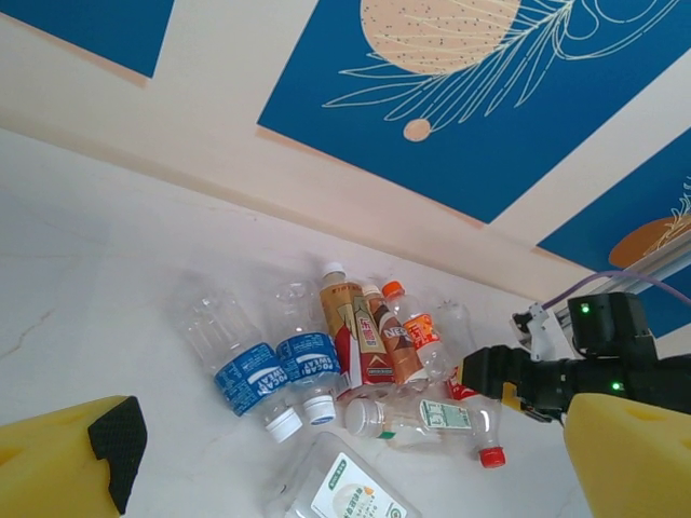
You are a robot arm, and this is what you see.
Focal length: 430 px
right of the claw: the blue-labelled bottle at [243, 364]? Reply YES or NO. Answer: NO
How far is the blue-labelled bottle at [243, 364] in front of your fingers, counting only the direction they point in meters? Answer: Approx. 0.245 m
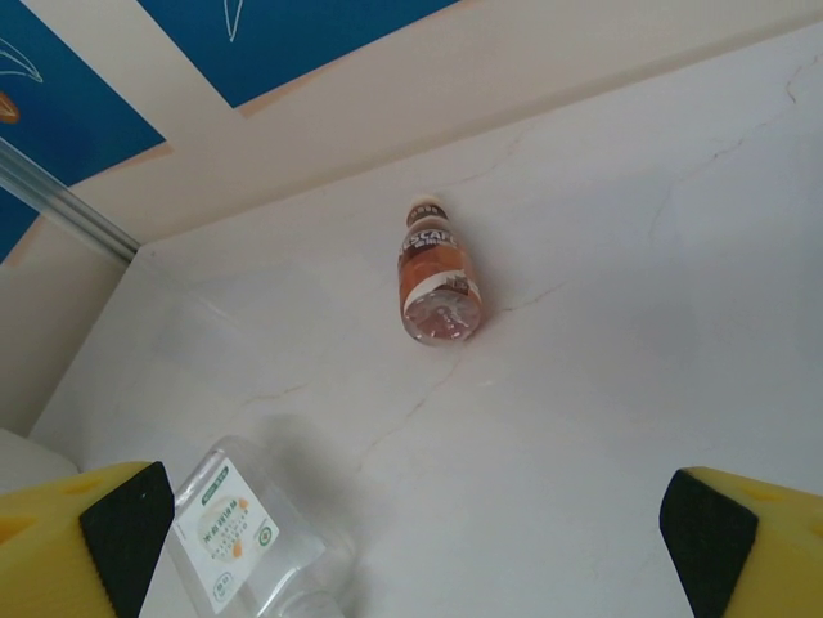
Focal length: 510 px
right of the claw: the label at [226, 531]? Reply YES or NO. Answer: NO
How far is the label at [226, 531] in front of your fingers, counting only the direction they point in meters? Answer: Approx. 0.161 m
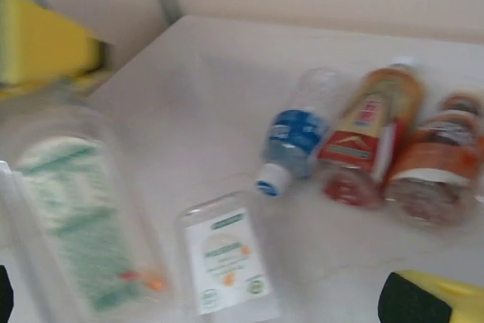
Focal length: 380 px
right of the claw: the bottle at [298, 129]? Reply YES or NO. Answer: YES
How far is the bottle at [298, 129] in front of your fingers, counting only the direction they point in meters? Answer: Approx. 0.283 m
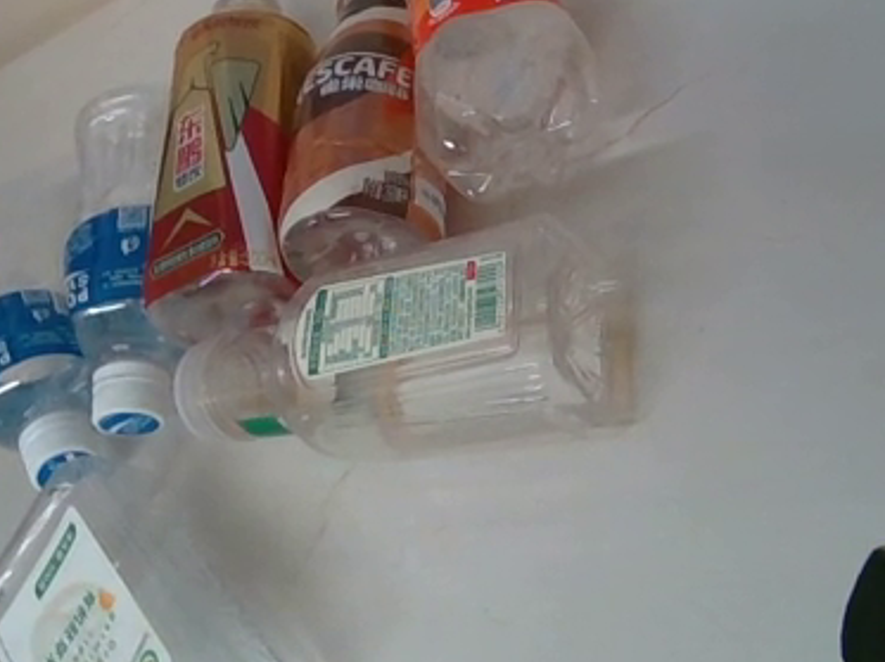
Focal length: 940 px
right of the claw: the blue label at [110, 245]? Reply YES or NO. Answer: NO
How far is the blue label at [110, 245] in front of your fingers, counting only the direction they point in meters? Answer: Approx. 0.279 m
